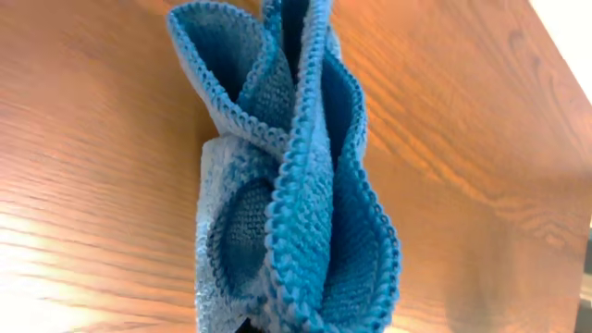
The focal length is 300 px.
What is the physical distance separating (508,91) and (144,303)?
527 mm

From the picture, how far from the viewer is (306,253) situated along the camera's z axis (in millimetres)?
82

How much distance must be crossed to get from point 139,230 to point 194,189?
0.138 feet

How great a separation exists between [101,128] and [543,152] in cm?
66.2

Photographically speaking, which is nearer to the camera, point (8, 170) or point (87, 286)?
point (8, 170)

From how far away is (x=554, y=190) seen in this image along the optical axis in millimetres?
573

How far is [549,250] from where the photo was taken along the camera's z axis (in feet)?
1.89

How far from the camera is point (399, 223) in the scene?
0.32 metres

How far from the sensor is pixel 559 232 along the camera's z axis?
598 millimetres

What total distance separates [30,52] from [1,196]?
75 millimetres

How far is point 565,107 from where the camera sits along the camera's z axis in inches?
22.94

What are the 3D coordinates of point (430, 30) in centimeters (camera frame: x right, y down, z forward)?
(14.9, -15.4, 33.7)

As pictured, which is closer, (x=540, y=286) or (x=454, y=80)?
(x=454, y=80)

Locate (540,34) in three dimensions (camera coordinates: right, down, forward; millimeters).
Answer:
(409, -225, 502)

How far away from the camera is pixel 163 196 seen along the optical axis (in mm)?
193

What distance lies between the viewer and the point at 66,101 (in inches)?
6.41

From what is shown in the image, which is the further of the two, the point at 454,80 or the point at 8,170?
the point at 454,80

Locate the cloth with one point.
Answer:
(296, 185)
